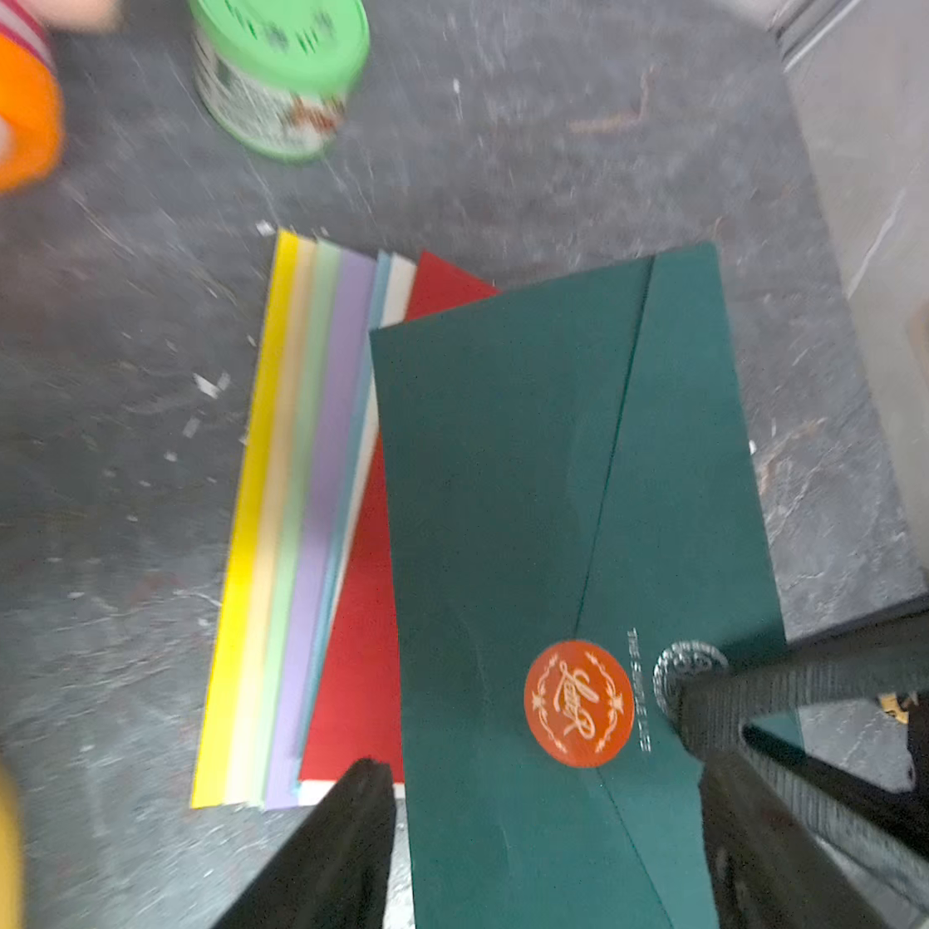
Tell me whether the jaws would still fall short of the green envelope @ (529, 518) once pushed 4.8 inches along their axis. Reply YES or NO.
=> NO
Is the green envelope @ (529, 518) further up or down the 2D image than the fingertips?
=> up
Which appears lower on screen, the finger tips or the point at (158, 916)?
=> the point at (158, 916)
